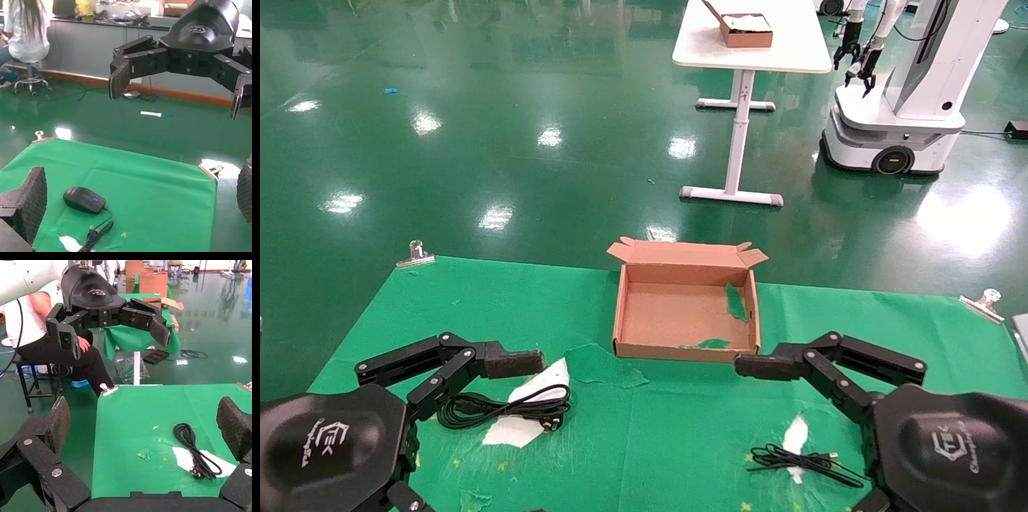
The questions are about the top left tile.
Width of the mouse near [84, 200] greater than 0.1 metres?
nope
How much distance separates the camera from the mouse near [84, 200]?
about 68.4 centimetres
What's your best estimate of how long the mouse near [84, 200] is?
about 9.9 centimetres
